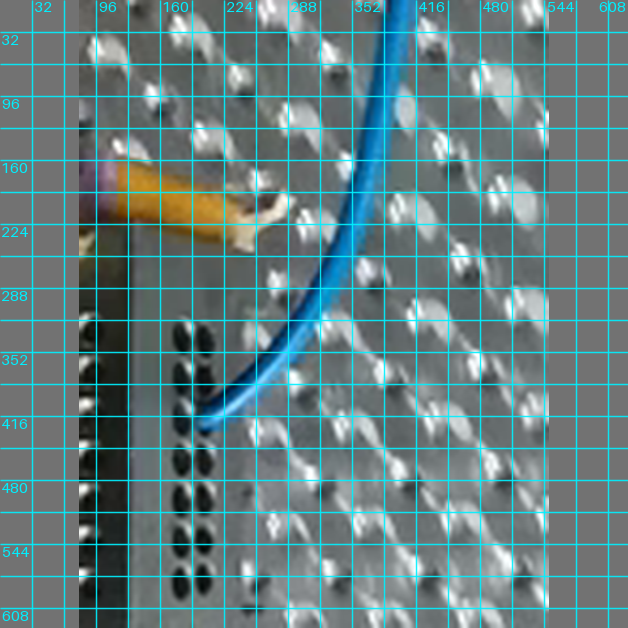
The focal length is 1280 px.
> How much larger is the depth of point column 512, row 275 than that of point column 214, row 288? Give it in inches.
About 4.4 in.
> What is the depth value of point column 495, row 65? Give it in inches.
About 9.1 in.
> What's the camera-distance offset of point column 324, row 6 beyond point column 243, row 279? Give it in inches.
About 4.6 in.
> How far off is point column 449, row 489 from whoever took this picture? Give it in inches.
About 9.7 in.
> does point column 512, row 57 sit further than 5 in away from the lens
Yes.
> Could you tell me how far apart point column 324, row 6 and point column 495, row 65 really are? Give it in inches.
About 1.4 in.
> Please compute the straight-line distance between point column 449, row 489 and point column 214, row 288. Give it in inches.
About 5.3 in.
